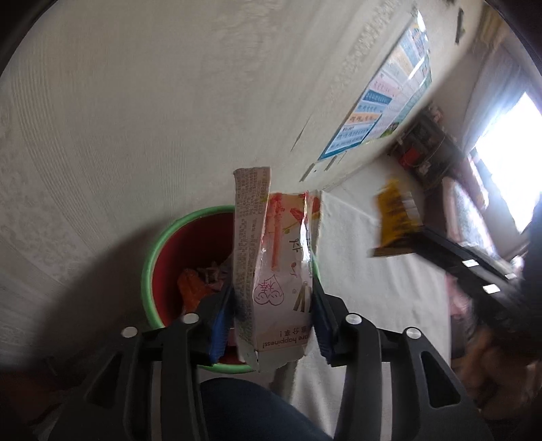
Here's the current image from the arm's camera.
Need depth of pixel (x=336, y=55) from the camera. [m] About 0.239 m.
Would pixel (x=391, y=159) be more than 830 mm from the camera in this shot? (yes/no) yes
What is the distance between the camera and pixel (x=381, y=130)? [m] 0.930 m, roughly.
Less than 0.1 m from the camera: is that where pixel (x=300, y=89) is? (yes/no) no
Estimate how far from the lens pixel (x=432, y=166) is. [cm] Pixel (x=432, y=166) sits about 180.3 cm away.
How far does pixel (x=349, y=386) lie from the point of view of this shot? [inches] It's roughly 1.8 in from the lens.
